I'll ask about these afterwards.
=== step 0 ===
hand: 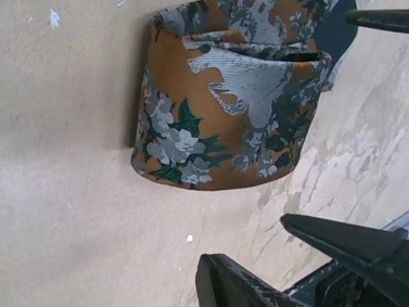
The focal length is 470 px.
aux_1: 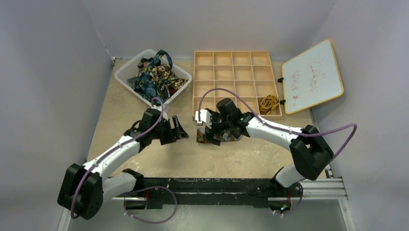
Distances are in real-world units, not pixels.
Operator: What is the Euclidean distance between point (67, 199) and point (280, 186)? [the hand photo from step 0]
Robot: 195 millimeters
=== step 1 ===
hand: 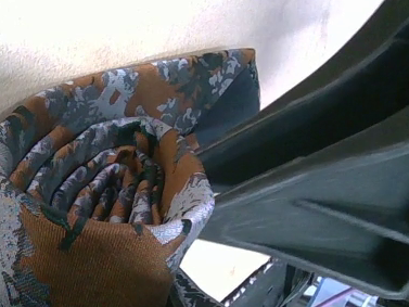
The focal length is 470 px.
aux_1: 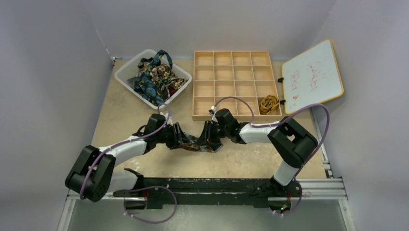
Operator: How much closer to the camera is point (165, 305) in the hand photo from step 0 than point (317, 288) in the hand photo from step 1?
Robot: 288 millimeters
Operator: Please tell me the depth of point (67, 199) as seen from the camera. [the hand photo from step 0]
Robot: 214 millimeters
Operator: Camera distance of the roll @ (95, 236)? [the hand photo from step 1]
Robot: 86 millimeters
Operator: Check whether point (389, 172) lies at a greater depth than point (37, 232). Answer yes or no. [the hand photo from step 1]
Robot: yes
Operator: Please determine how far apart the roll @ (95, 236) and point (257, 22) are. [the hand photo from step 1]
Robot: 193 millimeters
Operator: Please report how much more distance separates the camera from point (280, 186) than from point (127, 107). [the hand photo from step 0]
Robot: 139 millimeters
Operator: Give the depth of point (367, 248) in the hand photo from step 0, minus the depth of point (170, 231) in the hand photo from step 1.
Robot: 121 millimeters
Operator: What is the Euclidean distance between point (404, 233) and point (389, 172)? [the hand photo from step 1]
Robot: 22 millimeters
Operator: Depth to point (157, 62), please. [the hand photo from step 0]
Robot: 200 millimeters
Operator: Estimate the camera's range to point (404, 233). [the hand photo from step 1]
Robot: 169 millimeters
